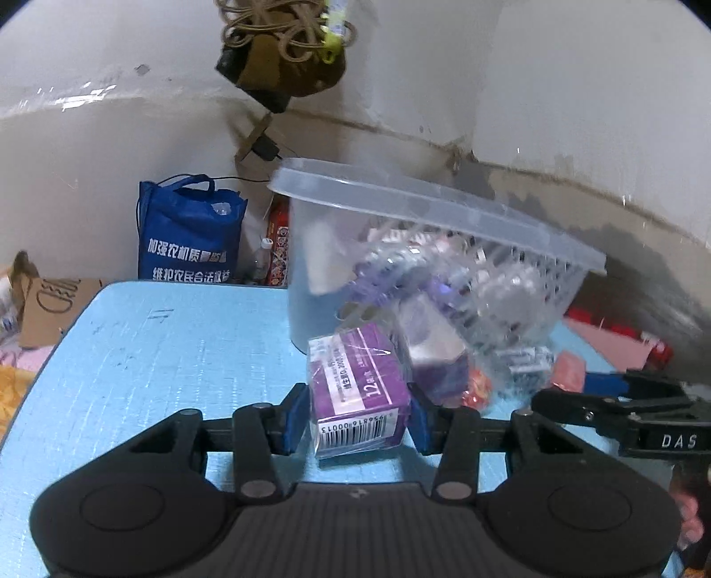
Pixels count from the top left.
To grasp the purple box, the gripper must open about 4.2 cm.
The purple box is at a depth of 14.0 cm.
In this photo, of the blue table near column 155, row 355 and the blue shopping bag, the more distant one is the blue shopping bag.
